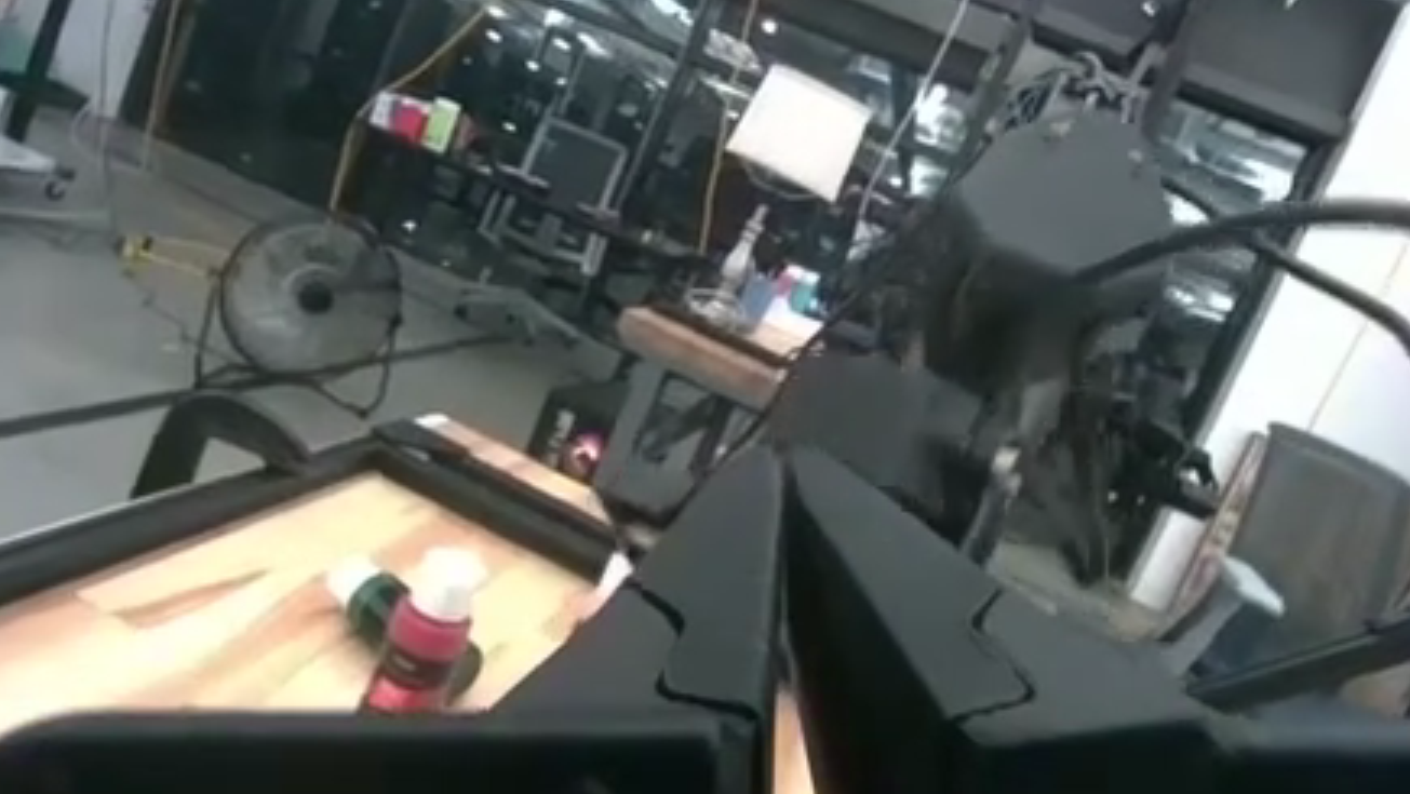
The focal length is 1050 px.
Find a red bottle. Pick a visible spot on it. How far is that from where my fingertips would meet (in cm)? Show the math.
Where the fingertips would meet: pixel (797, 485), depth ≈ 11.0 cm
Red bottle: pixel (429, 620), depth ≈ 44.8 cm
Forward = object depth - fingertip depth = 44.8 - 11.0 = 33.8 cm
Right of the fingertips ≈ -12.6 cm
Down from the fingertips ≈ 11.7 cm
Total distance = √(forward² + right² + down²) = √(33.8² + (-12.6)² + 11.7²) = 37.9 cm
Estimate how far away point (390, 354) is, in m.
3.462
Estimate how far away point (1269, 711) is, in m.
0.624
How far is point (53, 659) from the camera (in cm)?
44.4
